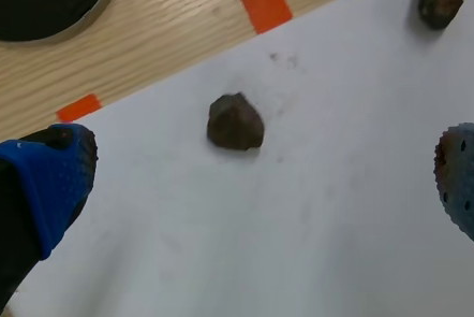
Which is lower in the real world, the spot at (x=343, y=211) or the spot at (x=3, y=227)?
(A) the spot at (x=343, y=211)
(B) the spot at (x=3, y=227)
A
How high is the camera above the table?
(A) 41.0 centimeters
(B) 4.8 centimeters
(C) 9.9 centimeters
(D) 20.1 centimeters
D
